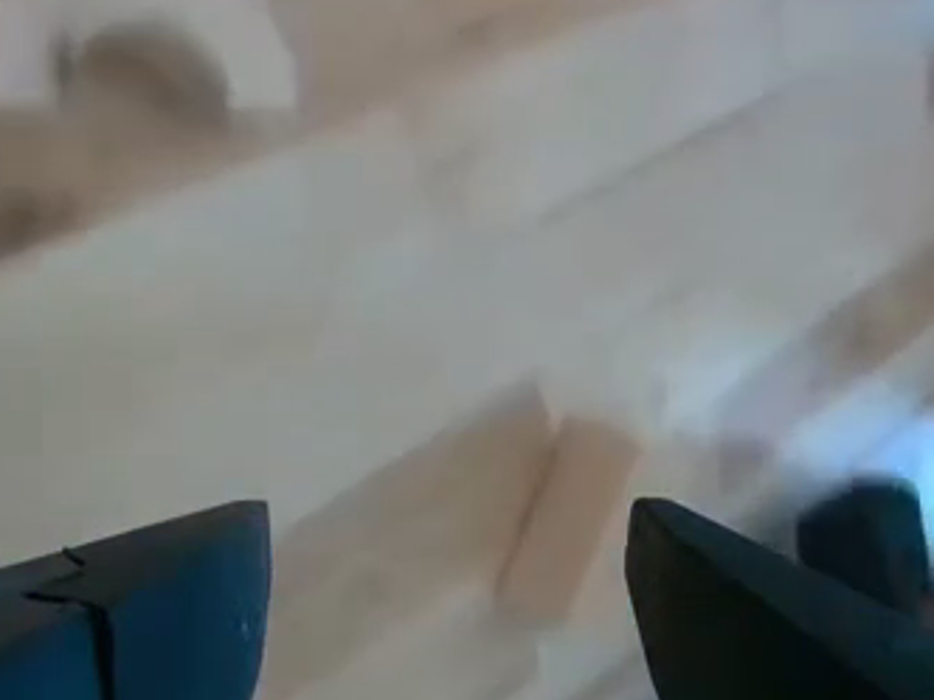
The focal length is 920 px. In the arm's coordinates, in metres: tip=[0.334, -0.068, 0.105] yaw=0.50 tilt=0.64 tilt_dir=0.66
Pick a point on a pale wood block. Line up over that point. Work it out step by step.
Pale wood block: at (586, 498)
Where the gripper would land: (114, 374)
Offset right in the picture: about 0.137 m
Offset up in the picture: about -0.056 m
Picture right, in the arm's axes = (cos(yaw), sin(yaw)) = (cos(0.50), sin(0.50)) = (0.878, 0.479)
Picture up, in the arm's axes = (-sin(yaw), cos(yaw)) = (-0.479, 0.878)
Move = offset right * picture right + offset up * picture up = 0.137 * (0.878, 0.479) + (-0.056) * (-0.479, 0.878) = (0.147, 0.016) m
Goal = tip + move = (0.334, -0.068) + (0.147, 0.016) = (0.481, -0.052) m
Length of the move = sqrt(0.147^2 + 0.016^2) = 0.148 m
Lined up before moving (within 0.02 m)? 0.148 >= 0.02, so no
